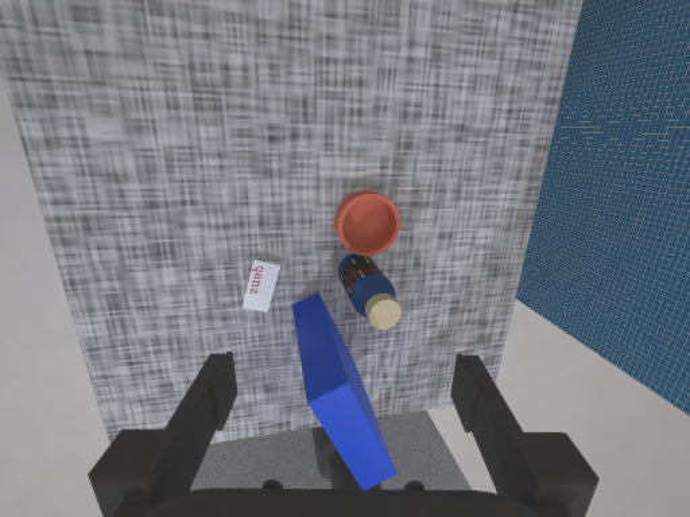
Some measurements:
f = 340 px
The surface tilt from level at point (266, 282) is 0°.
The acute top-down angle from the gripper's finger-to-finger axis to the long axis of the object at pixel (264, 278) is 72°.
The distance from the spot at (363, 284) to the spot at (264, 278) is 0.11 meters.
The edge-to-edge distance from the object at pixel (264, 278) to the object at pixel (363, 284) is 0.07 meters.
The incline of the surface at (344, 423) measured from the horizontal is 0°.
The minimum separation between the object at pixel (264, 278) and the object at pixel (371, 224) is 0.07 meters.
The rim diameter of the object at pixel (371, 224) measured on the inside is 0.06 meters.
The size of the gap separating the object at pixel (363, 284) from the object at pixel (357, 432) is 0.03 meters.
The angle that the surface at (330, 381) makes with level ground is 89°.
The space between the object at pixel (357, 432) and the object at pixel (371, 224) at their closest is 0.06 meters.
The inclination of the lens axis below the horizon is 66°.
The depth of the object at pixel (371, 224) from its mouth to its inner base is 0.02 meters.
